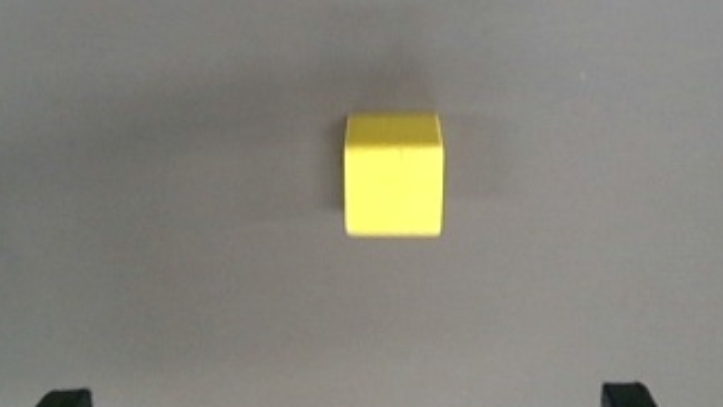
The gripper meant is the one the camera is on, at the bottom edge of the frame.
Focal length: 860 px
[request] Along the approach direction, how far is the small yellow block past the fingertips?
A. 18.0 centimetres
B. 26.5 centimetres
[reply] B
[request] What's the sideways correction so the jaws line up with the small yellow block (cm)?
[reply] 0.7 centimetres right.
